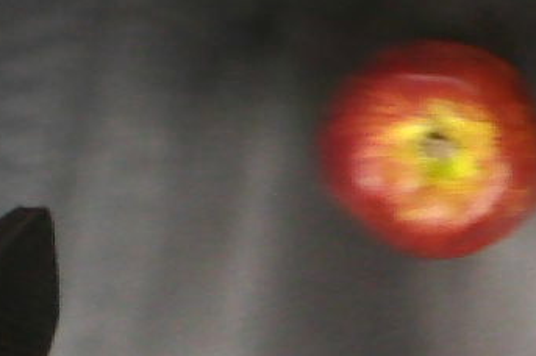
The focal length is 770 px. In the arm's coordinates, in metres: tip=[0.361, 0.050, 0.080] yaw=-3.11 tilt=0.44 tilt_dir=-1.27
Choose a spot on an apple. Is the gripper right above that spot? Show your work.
Apple: pixel (432, 153)
Where the gripper would land: (366, 197)
Offset right in the image ~ 0.018 m
Offset up in the image ~ 0.013 m
Image right, in the arm's axes = (cos(yaw), sin(yaw)) = (cos(-3.11), sin(-3.11)) = (-1.000, -0.032)
Image up, in the arm's axes = (-sin(yaw), cos(yaw)) = (0.032, -1.000)
Move = offset right * image right + offset up * image up = 0.018 * (-1.000, -0.032) + 0.013 * (0.032, -1.000) = (-0.018, -0.014) m
Goal = tip + move = (0.361, 0.050) + (-0.018, -0.014) = (0.343, 0.036) m
Distance to move = sqrt((-0.018)**2 + (-0.014)**2) = 0.023 m
Lined up (within 0.02 m)? 0.023 >= 0.02, so no
